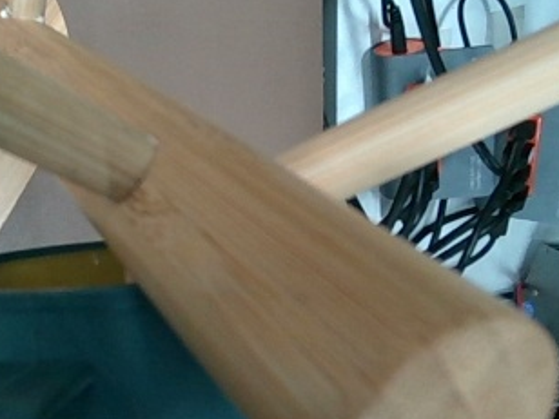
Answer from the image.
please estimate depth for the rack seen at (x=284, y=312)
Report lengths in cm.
6.3 cm
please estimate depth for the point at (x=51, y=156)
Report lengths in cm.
7.9 cm
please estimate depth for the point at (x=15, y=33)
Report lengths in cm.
16.6 cm
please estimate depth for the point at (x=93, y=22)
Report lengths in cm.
32.0 cm
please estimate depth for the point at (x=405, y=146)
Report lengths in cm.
9.5 cm
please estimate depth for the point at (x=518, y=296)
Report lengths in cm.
58.2 cm
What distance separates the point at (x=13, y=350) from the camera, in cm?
10.0 cm
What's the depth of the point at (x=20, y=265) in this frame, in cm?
14.7 cm
